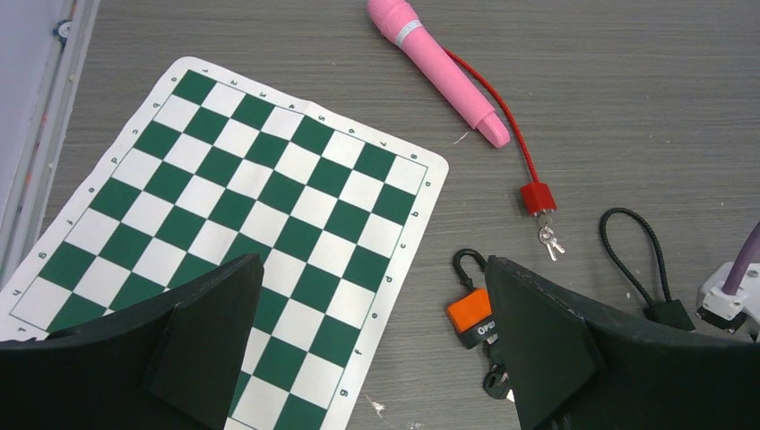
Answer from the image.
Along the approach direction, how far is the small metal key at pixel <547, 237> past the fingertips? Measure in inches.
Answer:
The small metal key at pixel <547, 237>: 6 inches.
